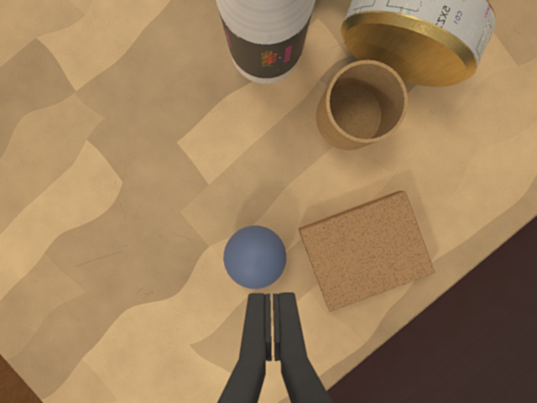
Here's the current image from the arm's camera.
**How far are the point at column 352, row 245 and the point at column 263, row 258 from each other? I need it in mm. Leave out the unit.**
67

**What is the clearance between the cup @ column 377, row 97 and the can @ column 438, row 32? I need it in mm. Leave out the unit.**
12

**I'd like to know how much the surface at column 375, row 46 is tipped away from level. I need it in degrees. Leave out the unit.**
90

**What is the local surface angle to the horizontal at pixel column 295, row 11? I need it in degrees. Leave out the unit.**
66

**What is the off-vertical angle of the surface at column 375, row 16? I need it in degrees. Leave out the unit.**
33

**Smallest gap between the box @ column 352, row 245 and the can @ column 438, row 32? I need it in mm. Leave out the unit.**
72

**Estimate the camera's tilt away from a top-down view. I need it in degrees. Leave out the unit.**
2

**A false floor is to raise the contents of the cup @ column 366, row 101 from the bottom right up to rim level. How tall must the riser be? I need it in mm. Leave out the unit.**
50

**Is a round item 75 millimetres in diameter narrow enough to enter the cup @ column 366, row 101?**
no

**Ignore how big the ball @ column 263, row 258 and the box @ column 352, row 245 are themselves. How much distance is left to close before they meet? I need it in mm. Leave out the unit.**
14

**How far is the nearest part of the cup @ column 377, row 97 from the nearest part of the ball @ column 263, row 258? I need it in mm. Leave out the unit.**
73

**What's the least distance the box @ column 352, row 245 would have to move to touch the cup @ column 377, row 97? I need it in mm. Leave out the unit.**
38

